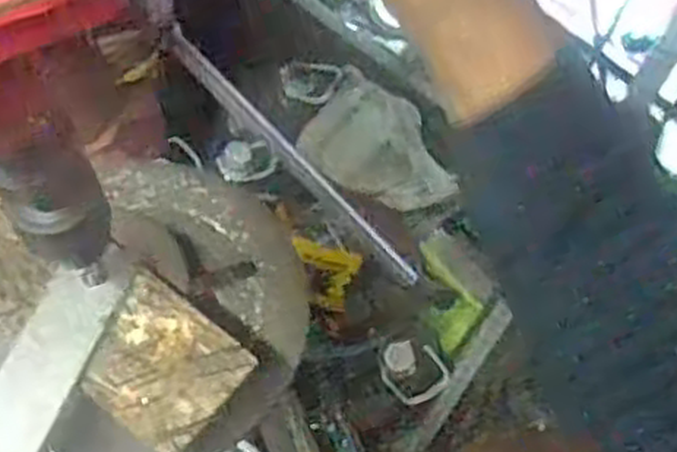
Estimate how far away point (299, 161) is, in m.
0.46
